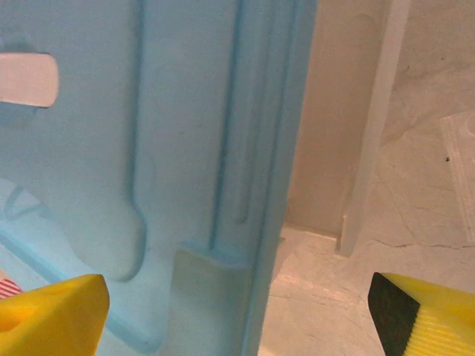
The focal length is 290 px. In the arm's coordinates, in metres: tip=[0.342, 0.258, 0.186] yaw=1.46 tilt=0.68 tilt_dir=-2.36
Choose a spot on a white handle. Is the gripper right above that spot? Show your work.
White handle: pixel (28, 74)
Going straight down, the gripper lands at: (238, 288)
Offset right in the image ~ -0.112 m
Offset up in the image ~ 0.084 m
Image right, in the arm's axes = (cos(yaw), sin(yaw)) = (cos(1.46), sin(1.46)) = (0.111, 0.994)
Image up, in the arm's axes = (-sin(yaw), cos(yaw)) = (-0.994, 0.111)
Move = offset right * image right + offset up * image up = -0.112 * (0.111, 0.994) + 0.084 * (-0.994, 0.111) = (-0.096, -0.102) m
Goal = tip + move = (0.342, 0.258) + (-0.096, -0.102) = (0.246, 0.156) m
Length of the move = sqrt((-0.096)**2 + (-0.102)**2) = 0.140 m
Lined up (within 0.02 m)? 0.140 >= 0.02, so no
